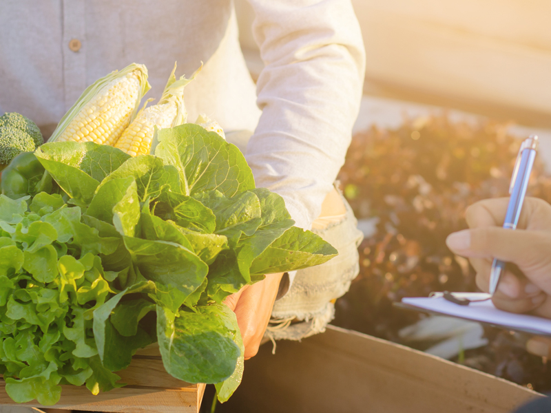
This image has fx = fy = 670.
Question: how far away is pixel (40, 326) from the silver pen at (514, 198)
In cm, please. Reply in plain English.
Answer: Going straight from the silver pen at (514, 198) to pixel (40, 326) covers 41.9cm.

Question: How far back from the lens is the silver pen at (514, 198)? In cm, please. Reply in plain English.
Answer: Along the camera's viewing axis, the silver pen at (514, 198) is 62.2cm out.

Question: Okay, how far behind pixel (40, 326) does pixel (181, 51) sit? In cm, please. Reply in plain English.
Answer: The depth of pixel (181, 51) exceeds that of pixel (40, 326) by 34.8cm.

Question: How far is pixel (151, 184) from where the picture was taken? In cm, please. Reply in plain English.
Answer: The distance between the camera and pixel (151, 184) comes out to 43.8cm.

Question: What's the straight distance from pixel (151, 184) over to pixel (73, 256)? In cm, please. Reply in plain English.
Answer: The distance of pixel (151, 184) from pixel (73, 256) is about 6.7cm.

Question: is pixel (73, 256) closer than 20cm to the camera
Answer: No

